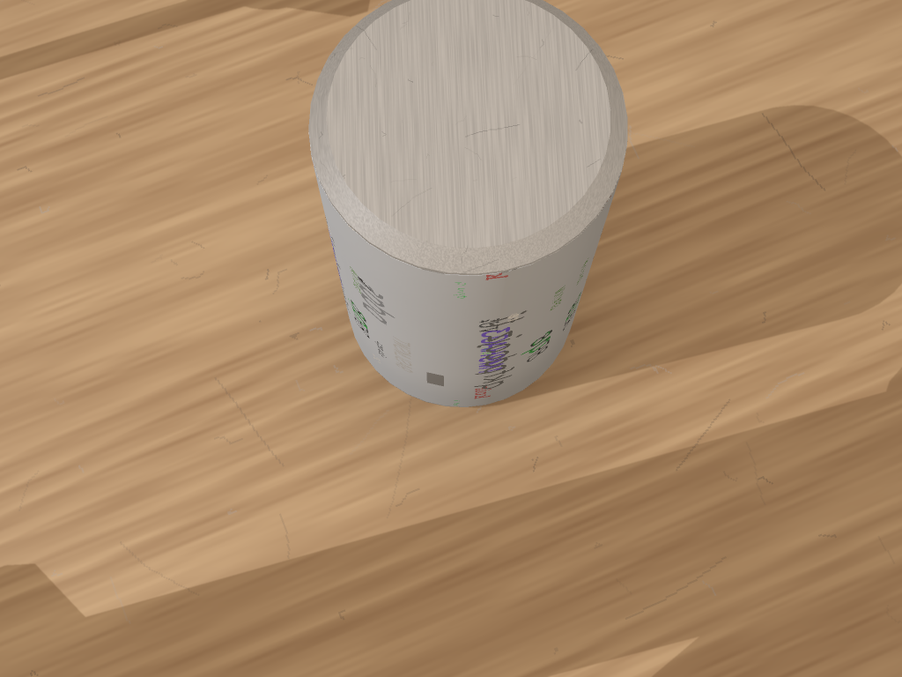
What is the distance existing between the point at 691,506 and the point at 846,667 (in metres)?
0.060

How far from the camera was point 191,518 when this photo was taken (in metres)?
0.360

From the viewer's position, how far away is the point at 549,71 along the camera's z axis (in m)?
0.265

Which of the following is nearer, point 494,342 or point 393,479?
point 494,342

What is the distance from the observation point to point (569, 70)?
26.5 cm

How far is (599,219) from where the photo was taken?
0.268 m

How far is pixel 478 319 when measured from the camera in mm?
286

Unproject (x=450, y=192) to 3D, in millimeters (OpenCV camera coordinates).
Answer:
(0, -29, 257)

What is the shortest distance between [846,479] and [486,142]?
0.168 metres

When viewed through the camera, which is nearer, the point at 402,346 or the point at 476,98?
the point at 476,98

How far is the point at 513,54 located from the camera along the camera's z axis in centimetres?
26.6

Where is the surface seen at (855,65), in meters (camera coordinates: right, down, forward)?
(0.126, -0.085, 0.402)

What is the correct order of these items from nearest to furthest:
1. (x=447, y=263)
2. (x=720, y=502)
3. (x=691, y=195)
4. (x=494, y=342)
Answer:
(x=447, y=263), (x=494, y=342), (x=720, y=502), (x=691, y=195)

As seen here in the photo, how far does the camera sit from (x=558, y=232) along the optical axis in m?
0.257

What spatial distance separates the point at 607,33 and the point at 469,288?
0.170 m

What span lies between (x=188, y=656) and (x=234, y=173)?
14.2 centimetres

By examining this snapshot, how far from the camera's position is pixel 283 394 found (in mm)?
371
